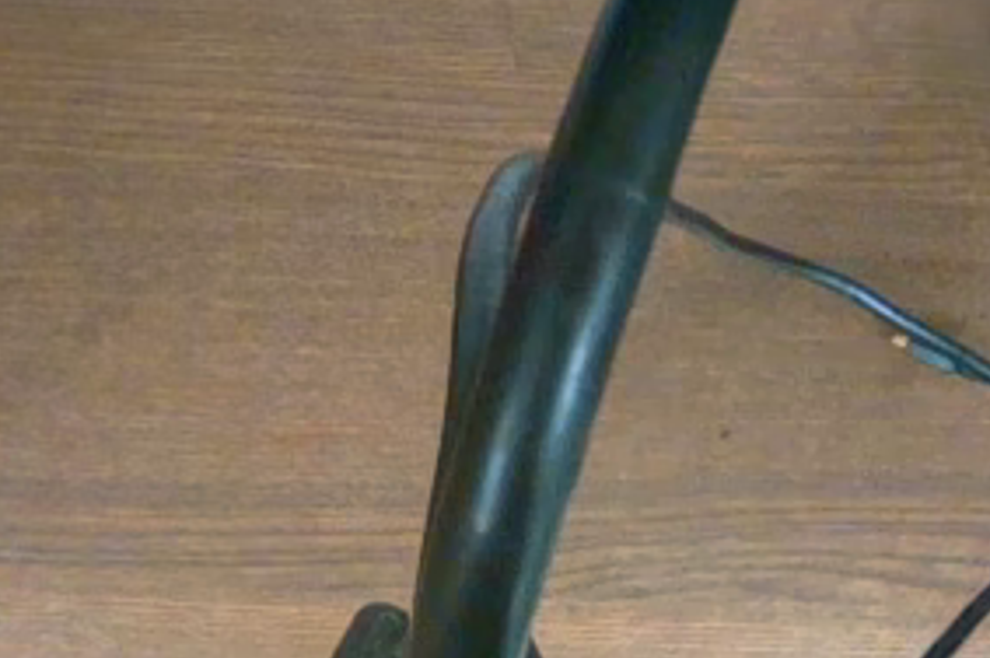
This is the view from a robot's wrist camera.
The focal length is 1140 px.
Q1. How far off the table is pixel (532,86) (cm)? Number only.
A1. 0.0

